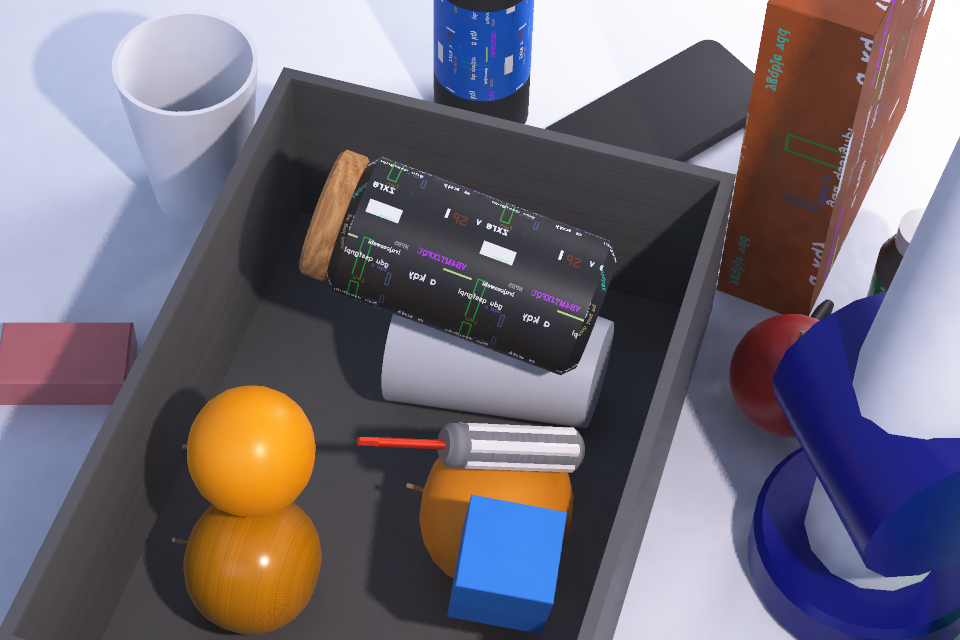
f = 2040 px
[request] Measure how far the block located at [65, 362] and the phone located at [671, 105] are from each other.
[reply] 41.3 cm
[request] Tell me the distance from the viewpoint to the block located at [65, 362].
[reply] 113.9 cm
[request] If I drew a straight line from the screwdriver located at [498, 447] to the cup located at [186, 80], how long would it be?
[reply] 35.0 cm
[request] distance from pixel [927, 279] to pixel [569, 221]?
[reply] 31.7 cm
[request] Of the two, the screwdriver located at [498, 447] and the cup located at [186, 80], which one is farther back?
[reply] the cup
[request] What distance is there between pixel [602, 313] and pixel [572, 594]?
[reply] 18.8 cm
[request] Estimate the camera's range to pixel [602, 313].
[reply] 119.2 cm
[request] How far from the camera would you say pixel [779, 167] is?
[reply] 110.4 cm
